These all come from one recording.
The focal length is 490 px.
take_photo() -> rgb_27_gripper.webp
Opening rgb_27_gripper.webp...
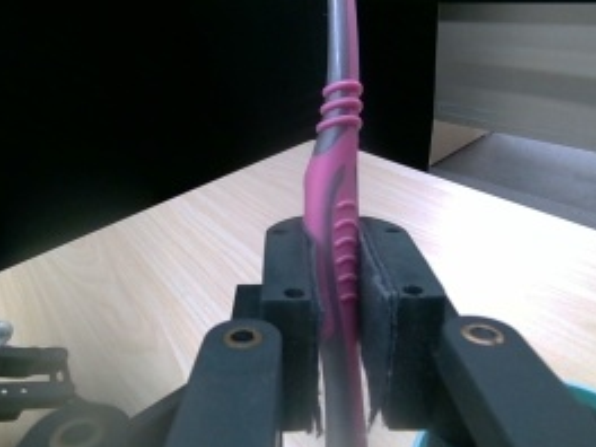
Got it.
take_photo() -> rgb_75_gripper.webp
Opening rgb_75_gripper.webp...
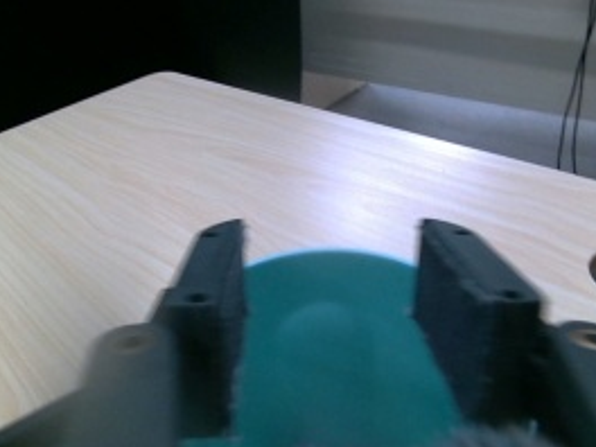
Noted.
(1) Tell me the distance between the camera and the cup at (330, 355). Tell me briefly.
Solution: The camera is 15.6 cm from the cup at (330, 355).
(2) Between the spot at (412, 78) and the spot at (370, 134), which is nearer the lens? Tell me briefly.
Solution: The closer one is the spot at (370, 134).
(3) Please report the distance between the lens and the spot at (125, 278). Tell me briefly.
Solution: Its depth is about 29.6 cm.
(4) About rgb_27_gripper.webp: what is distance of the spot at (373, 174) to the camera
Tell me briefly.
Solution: 58.2 cm, roughly.
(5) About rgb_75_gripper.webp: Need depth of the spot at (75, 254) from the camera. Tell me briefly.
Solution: Its depth is about 32.2 cm.
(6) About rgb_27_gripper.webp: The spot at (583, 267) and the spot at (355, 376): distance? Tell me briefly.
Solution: Around 35.7 cm, point to point.
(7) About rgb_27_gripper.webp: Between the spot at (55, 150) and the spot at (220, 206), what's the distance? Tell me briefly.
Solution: About 34.0 cm, straight-line.
